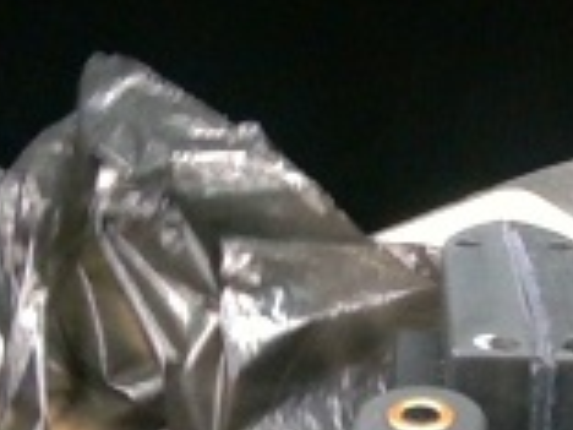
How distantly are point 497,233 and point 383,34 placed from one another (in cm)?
120.3

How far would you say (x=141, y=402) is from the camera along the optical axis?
0.122 m

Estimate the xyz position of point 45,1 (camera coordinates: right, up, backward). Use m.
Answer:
(-0.293, 0.266, -1.068)

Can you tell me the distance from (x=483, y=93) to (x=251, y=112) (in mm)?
435

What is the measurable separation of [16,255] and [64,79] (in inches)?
40.26

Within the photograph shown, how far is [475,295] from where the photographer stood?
87mm

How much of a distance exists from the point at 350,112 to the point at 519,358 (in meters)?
1.250

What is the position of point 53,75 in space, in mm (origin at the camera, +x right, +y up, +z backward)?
(-296, 182, -1111)

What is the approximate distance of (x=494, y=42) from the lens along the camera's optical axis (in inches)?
53.43

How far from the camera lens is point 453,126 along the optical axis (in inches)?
55.37

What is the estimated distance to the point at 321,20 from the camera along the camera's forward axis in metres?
1.218

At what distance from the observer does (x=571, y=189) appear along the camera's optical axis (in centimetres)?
165.9

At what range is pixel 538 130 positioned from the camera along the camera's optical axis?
148.8cm

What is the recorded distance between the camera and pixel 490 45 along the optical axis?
4.463ft
